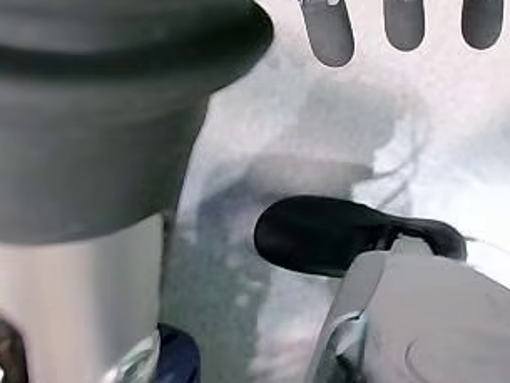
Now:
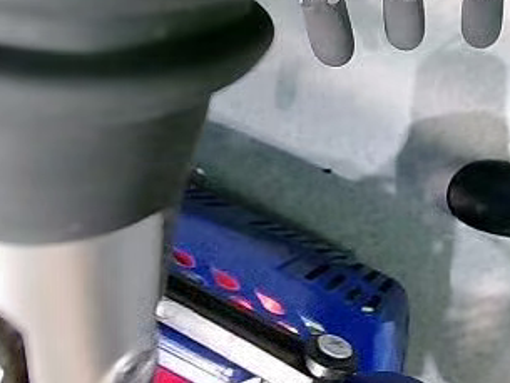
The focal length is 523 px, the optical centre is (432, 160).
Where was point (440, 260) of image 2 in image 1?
[246, 305]
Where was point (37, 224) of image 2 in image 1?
on the gripper
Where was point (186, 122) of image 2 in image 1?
on the gripper
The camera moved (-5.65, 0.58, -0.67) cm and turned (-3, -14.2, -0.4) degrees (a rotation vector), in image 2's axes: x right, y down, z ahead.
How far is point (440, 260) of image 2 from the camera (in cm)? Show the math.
In image 1: (246, 305)
Lens distortion: small
Corrected for the turn = (246, 305) rotated by (3, 14.2, 0.4) degrees = (383, 268)
Shift in x = 383 − 440 = -57 px
Pixels from centre = 383 − 432 = -49 px
Depth = (focal length × move right − pixels from centre × move ahead) / shift = (523 × (-5.65) − (-49) × (-0.67)) / (-57) = (-2954.95 − 32.83) / (-57) = -2987.78 / (-57) = 52.4 cm
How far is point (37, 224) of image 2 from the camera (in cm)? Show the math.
In image 1: it moves with the camera, so can't triangulate
Depth ≈ 4.8 cm
